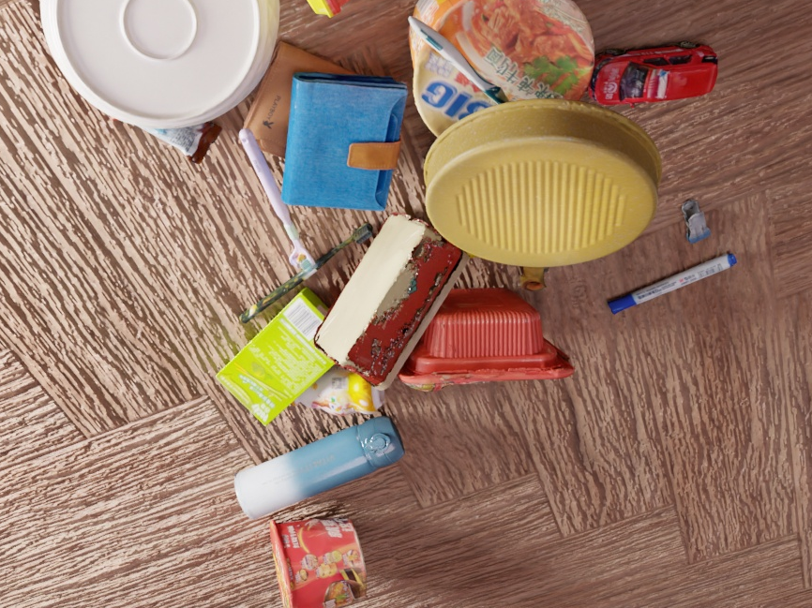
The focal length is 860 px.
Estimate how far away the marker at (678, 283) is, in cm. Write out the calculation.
Edge pixels: (609, 308), (735, 257)
True size parallel to the image plane ≈ 15.6 cm
Size in pixels = sqrt((735 - 609)^2 + (308 - 257)^2) = 136 px
Depth = focal length * true size / size in pixels = 860 * 15.6 / 136 = 98.6 cm
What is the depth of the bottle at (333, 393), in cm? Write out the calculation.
Edge pixels: (312, 385), (381, 406)
True size parallel to the image plane ≈ 8.5 cm
Size in pixels = sqrt((381 - 312)^2 + (406 - 385)^2) = 72 px
Depth = focal length * true size / size in pixels = 860 * 8.5 / 72 = 101.5 cm
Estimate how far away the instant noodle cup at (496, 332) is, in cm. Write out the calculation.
Edge pixels: (398, 375), (570, 360)
True size parallel to the image plane ≈ 18.6 cm
Size in pixels = sqrt((570 - 398)^2 + (375 - 360)^2) = 173 px
Depth = focal length * true size / size in pixels = 860 * 18.6 / 173 = 92.5 cm
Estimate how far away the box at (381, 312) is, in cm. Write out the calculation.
Edge pixels: (431, 227), (344, 368)
True size parallel to the image plane ≈ 16.9 cm
Size in pixels = sqrt((431 - 344)^2 + (368 - 227)^2) = 166 px
Depth = focal length * true size / size in pixels = 860 * 16.9 / 166 = 87.6 cm
